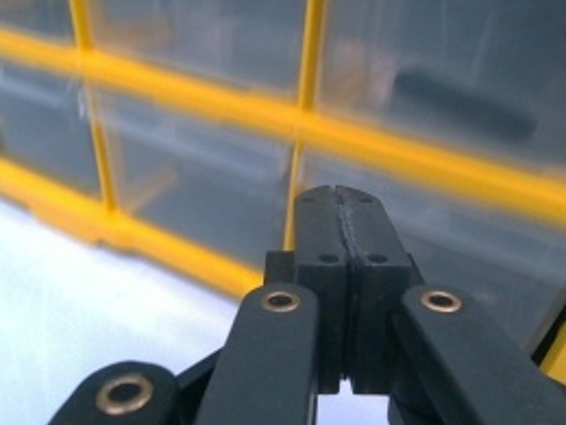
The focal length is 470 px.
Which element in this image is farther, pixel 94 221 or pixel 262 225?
pixel 94 221

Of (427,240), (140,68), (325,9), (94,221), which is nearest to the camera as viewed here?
(325,9)

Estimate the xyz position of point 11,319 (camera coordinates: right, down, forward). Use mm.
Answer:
(-140, 55, 247)

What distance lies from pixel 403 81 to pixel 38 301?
0.220m

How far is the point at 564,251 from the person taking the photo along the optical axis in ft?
0.520

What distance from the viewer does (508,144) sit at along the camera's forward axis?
0.156 m

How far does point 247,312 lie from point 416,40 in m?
0.122

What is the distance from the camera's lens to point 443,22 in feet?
0.492

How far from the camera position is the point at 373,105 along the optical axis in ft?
0.573

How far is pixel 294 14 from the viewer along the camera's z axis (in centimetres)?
17.5

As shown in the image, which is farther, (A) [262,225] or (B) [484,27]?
(A) [262,225]

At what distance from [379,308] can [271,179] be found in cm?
13.5

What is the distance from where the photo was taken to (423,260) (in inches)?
7.81

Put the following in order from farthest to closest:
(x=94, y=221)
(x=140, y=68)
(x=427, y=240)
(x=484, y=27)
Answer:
(x=94, y=221) > (x=140, y=68) > (x=427, y=240) > (x=484, y=27)

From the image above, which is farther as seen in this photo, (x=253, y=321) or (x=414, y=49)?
(x=414, y=49)

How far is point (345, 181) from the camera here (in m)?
0.192

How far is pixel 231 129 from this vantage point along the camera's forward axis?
0.676ft

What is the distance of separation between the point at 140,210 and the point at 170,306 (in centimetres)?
5.8

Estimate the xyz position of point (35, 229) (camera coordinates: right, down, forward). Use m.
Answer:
(-0.159, 0.011, 0.309)

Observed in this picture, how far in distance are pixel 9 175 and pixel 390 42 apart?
0.889ft

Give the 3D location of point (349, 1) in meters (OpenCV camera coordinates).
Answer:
(0.023, -0.073, 0.162)

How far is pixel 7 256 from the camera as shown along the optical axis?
28.7 centimetres

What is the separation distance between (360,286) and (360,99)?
109 mm
